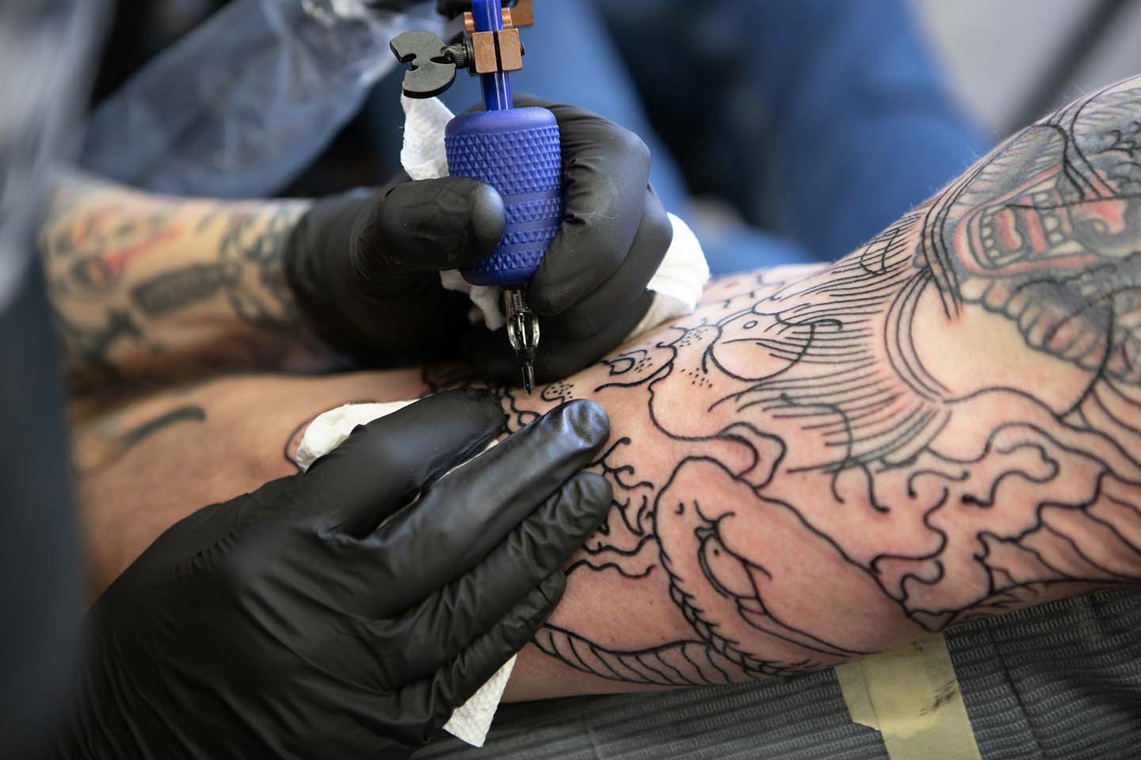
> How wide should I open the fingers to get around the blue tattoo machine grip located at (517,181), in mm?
Just about 34 mm.
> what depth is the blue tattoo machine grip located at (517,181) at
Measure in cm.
Roughly 36.9 cm from the viewpoint.
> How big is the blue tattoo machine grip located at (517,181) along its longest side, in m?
Approximately 0.053 m.
